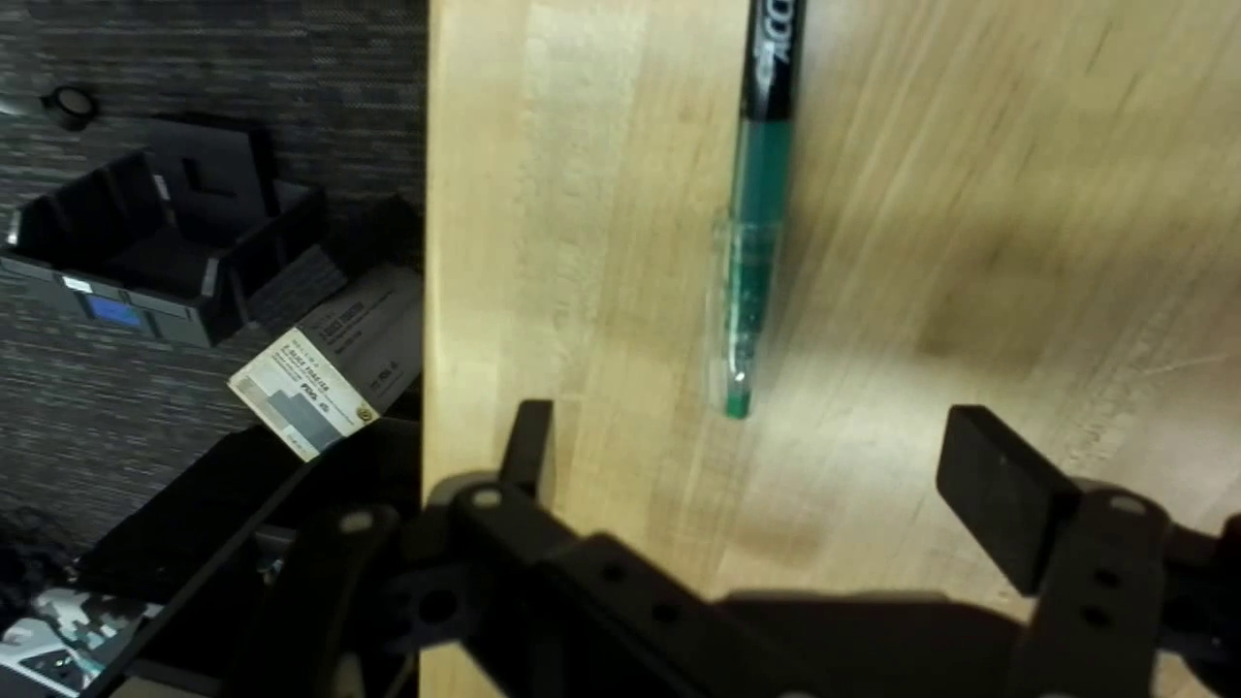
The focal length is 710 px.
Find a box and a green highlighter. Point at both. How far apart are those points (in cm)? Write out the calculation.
Box: at (334, 371), depth ≈ 118.1 cm
Green highlighter: at (751, 226), depth ≈ 16.3 cm
Difference in the image plane ≈ 51.2 cm
Depth difference = 118.1 − 16.3 = 101.8 cm
Straight-line distance = √(difference in the image plane² + depth difference²) = √(51.2² + 101.8²) = 114.0 cm
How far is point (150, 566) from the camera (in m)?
1.355
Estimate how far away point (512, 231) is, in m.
0.194
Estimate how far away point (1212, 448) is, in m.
0.167
